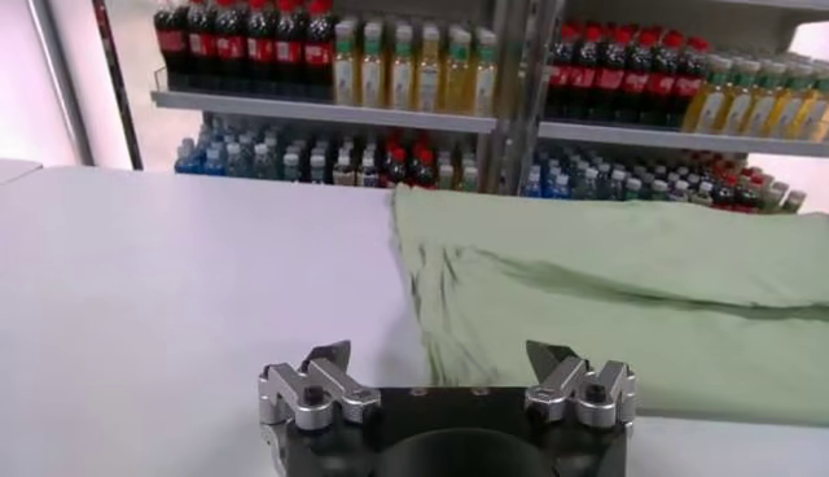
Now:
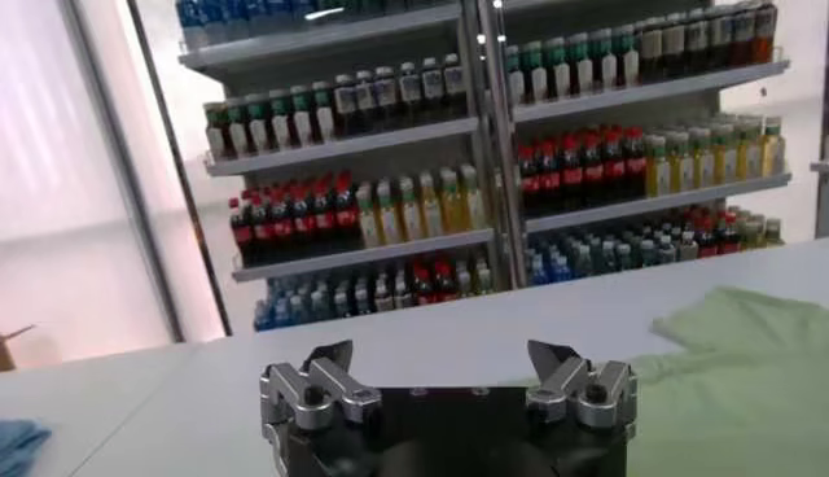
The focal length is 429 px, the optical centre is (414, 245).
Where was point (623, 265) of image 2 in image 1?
[626, 201]
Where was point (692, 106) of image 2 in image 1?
[761, 35]
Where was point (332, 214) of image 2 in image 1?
[299, 46]
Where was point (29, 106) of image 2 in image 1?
out of view
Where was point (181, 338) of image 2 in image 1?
[91, 160]
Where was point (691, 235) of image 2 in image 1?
[709, 187]
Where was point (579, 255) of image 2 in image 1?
[583, 179]
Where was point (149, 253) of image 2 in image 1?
[51, 43]
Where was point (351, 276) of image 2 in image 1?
[309, 137]
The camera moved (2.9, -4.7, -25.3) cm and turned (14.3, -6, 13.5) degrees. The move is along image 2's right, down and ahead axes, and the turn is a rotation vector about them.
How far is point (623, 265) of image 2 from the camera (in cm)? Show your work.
In image 1: (626, 201)
Lens distortion: small
With the camera's turn undone = (626, 201) rotated by (-14.3, 6, -13.5) degrees = (678, 252)
Shift in x = 678 - 623 = 55 px
Pixels from centre = 678 - 414 = 264 px
Depth = (focal length · move right - pixels from centre · move ahead) / shift = (429 · 2.9 - 264 · (-25.3)) / 55 = (1244.1 - (-6679.2)) / 55 = 7923.3 / 55 = 144.1 cm
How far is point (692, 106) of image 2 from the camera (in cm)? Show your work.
In image 1: (761, 35)
Lens distortion: small
With the camera's turn undone = (761, 35) rotated by (-14.3, 6, -13.5) degrees = (750, 68)
Shift in x = 750 - 692 = 58 px
Pixels from centre = 750 - 414 = 336 px
Depth = (focal length · move right - pixels from centre · move ahead) / shift = (429 · 2.9 - 336 · (-25.3)) / 58 = (1244.1 - (-8500.8)) / 58 = 9744.9 / 58 = 168.0 cm
